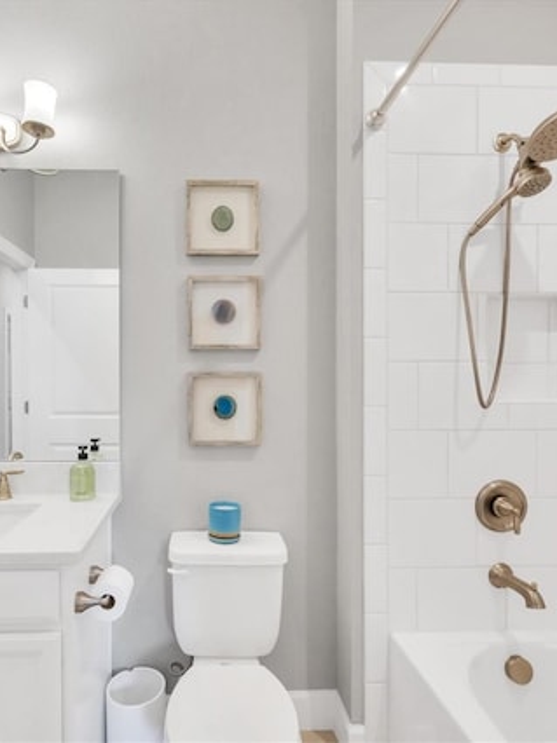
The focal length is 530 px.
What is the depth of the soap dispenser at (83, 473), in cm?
167.8
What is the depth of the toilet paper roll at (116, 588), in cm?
137.7
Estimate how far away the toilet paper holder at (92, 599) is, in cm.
128.9
